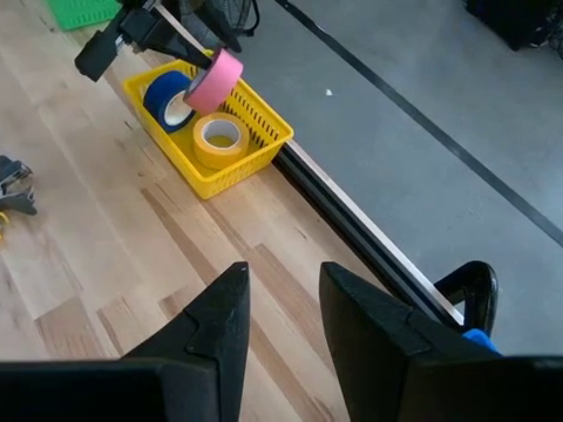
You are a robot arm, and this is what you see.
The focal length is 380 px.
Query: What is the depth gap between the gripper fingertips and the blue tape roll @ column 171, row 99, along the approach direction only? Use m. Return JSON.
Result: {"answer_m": 0.308}
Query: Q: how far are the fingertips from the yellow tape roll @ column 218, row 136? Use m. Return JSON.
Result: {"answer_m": 0.329}
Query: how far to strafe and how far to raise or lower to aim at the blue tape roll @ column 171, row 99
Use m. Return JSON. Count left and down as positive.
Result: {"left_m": 0.095, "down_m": -0.028}
